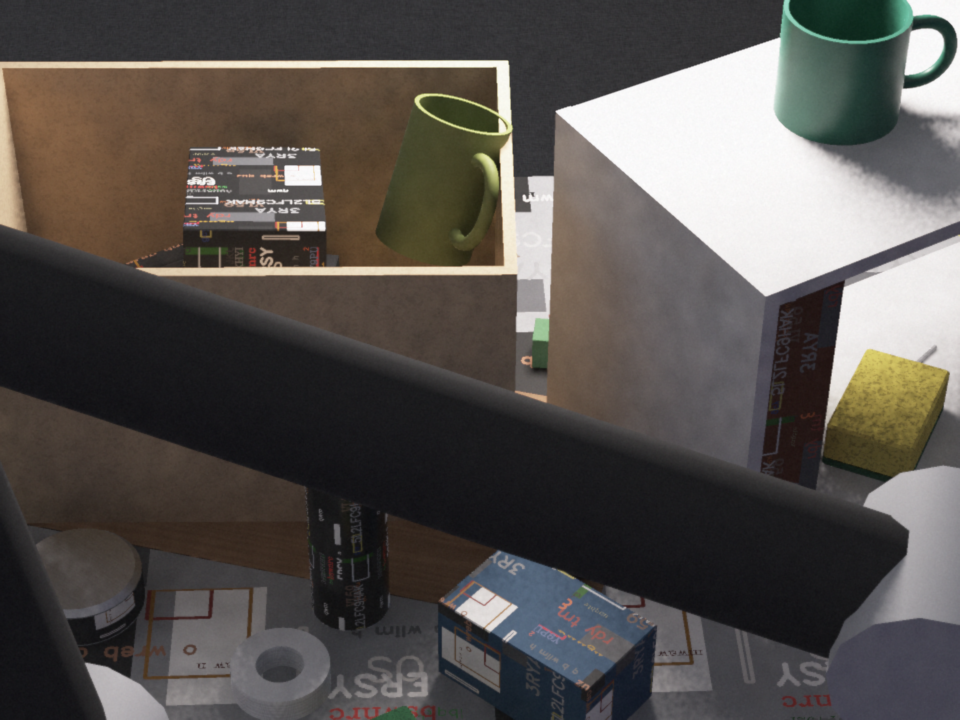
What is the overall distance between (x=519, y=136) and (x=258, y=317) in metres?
2.364

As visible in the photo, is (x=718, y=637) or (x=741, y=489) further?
(x=718, y=637)

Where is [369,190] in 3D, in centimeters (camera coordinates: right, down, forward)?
(-8.5, -13.0, 169.5)

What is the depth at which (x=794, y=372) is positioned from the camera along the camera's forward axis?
58.98 inches

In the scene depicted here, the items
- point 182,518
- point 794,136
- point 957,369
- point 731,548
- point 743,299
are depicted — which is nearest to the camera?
point 731,548

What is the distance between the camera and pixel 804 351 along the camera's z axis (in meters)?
1.488

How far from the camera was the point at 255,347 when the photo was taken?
990 millimetres

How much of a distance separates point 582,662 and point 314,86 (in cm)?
50.5

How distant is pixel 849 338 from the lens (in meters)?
1.714

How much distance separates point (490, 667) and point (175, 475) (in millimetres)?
278

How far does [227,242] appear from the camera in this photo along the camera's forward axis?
1472 millimetres

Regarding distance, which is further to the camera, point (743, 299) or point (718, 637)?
point (718, 637)

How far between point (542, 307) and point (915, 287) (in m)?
0.299

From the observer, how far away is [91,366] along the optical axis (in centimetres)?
98.8

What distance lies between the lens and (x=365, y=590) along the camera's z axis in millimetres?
1461

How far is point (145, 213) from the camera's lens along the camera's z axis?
1.706m

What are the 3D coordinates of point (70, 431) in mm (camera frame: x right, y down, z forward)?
(-281, 49, 1513)

